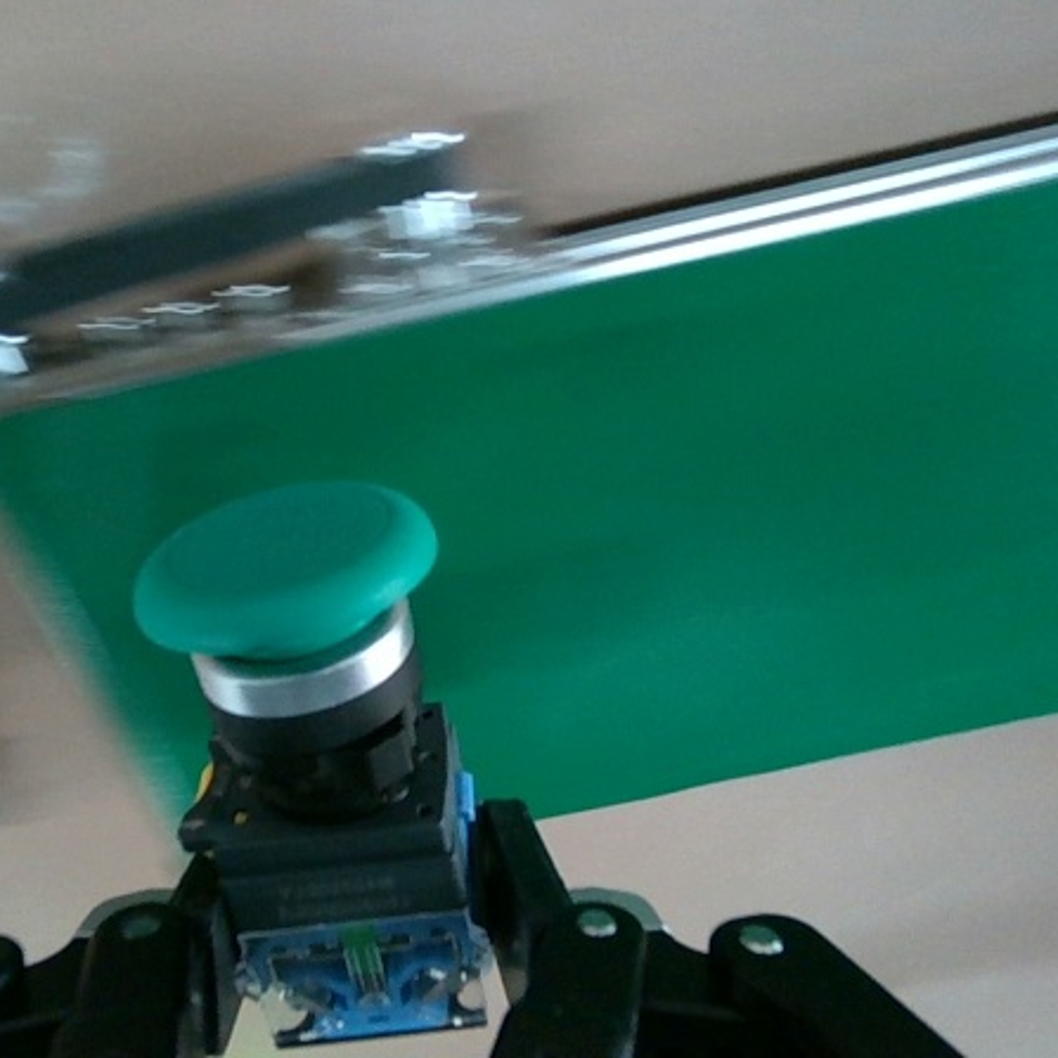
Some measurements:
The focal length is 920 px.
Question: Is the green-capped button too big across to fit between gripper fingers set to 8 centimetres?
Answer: no

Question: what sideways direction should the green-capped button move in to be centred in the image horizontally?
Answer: right

